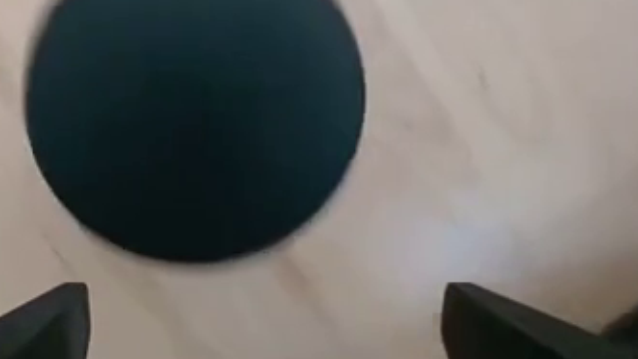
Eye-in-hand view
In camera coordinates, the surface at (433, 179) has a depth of 7.9in.
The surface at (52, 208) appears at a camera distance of 6.8in.
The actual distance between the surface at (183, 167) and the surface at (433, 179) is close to 5.0in.
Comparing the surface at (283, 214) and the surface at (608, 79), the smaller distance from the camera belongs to the surface at (283, 214).
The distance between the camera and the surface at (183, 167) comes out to 3.4in.
